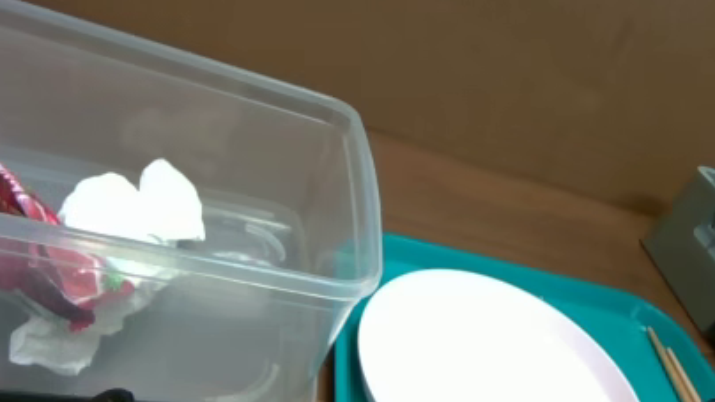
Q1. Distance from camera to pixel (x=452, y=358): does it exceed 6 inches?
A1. Yes

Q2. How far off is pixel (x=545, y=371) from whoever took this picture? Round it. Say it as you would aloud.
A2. Fourteen inches

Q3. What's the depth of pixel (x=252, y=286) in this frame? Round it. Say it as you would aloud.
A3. Eight inches

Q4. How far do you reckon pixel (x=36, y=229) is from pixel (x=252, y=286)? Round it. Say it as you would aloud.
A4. Three inches

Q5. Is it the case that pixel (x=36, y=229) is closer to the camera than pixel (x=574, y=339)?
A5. Yes

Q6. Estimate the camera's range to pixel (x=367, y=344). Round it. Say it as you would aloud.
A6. Twelve inches

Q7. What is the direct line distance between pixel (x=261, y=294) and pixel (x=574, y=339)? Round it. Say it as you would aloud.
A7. Ten inches

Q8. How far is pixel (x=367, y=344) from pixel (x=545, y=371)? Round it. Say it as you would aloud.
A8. Five inches

